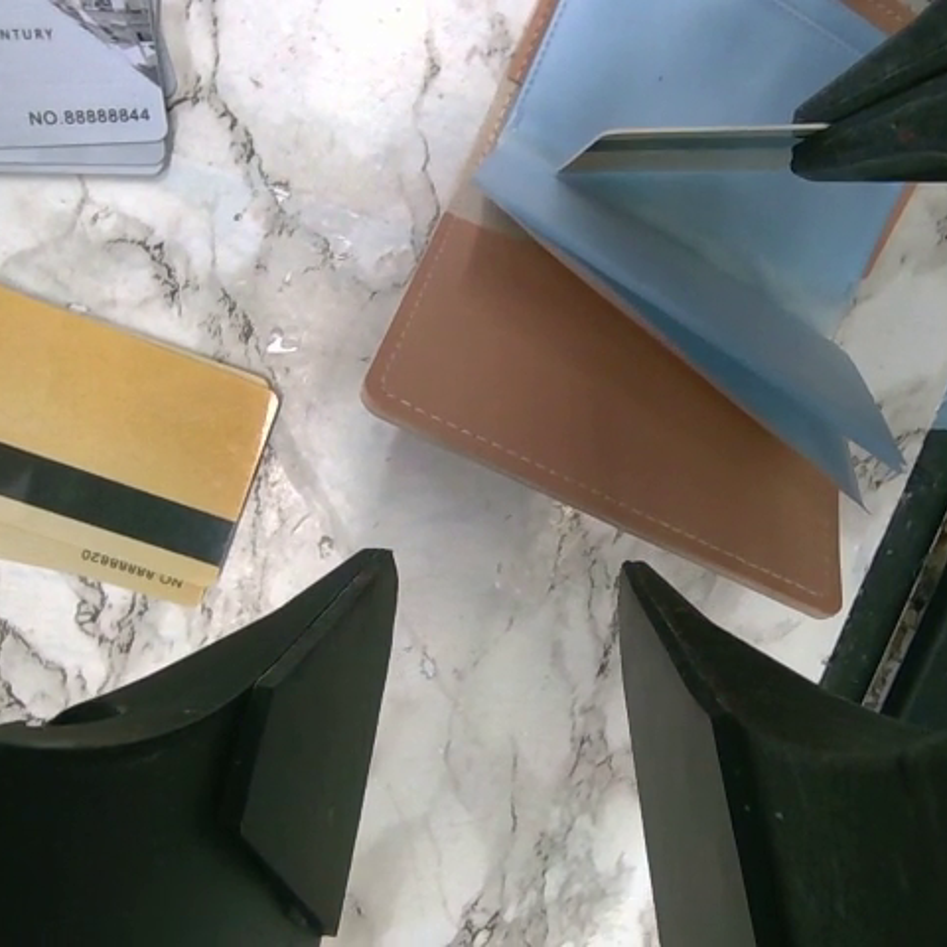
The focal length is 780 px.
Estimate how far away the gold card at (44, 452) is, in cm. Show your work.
True span ≈ 5.5 cm
Opposite edges: (17, 528), (92, 318)
Apparent span = √((92 − 17)² + (528 − 318)²) = 223 px
Distance = focal length × true span / apparent span = 780 × 5.5 / 223 = 19.2 cm
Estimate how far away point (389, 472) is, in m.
0.198
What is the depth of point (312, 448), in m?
0.194
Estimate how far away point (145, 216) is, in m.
0.176
